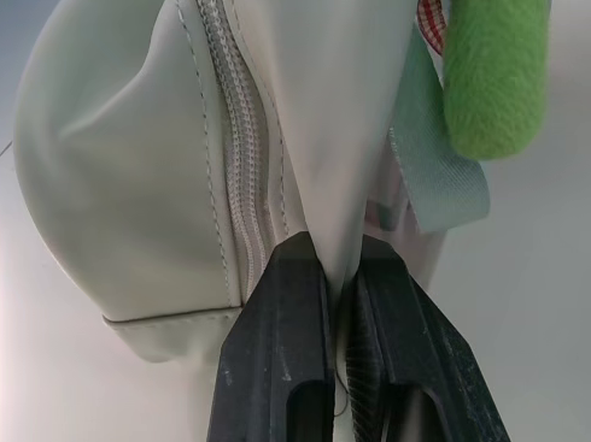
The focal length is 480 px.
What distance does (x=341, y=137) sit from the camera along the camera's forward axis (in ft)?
0.24

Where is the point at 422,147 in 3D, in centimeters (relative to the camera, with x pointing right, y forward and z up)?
(2.6, 9.6, 1.5)

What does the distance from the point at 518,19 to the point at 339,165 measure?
4.2 cm

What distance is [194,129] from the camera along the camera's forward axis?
9.9cm

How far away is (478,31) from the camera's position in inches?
3.28

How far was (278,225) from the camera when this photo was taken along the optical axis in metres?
0.11

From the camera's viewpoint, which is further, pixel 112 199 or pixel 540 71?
pixel 112 199

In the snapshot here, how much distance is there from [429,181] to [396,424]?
0.170 ft

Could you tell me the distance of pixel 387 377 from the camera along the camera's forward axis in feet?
0.20

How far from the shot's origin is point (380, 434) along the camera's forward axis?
65 mm

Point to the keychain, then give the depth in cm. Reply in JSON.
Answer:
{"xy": [497, 45], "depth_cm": 8.3}

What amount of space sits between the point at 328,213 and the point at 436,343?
25 millimetres

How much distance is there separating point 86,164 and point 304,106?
58mm

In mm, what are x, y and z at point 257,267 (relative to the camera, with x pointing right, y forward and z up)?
(-9, 118, -12)

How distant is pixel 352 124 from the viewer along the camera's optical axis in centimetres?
7.2

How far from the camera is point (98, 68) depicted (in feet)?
0.36

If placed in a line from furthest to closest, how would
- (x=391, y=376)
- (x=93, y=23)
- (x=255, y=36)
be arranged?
(x=93, y=23)
(x=255, y=36)
(x=391, y=376)
